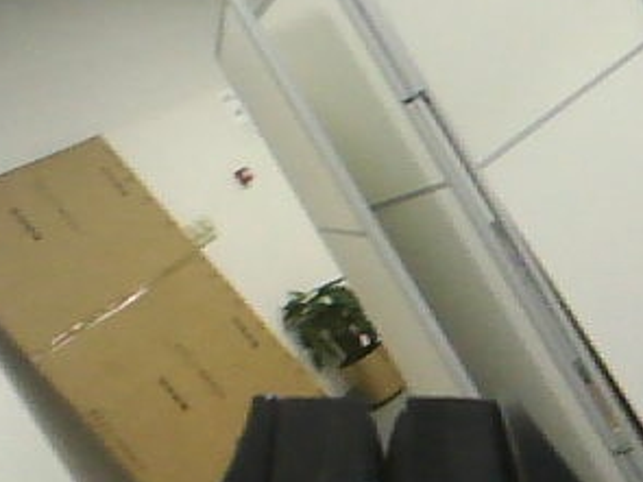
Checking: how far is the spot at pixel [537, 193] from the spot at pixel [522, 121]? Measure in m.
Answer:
0.17 meters.
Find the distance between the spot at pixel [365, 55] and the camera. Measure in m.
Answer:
2.24 meters.
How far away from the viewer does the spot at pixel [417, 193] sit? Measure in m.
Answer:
2.36 meters.
